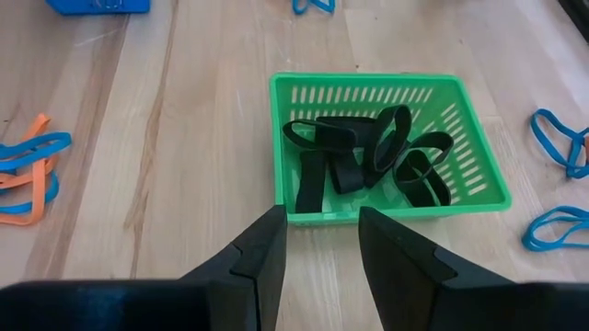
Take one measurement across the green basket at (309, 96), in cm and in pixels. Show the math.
Real span: about 15.0 cm
Opposite edges: (274, 150), (486, 139)
Apparent span = sqrt((486 - 274)^2 + (150 - 139)^2) = 212 px
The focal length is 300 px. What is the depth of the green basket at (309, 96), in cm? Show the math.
Depth = focal length * real span / apparent span = 300 * 15.0 / 212 = 21.2 cm
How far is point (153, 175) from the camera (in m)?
0.234
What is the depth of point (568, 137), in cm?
29.1
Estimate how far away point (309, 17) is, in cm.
33.6
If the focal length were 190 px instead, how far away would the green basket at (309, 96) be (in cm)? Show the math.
Depth = focal length * real span / apparent span = 190 * 15.0 / 212 = 13.4 cm
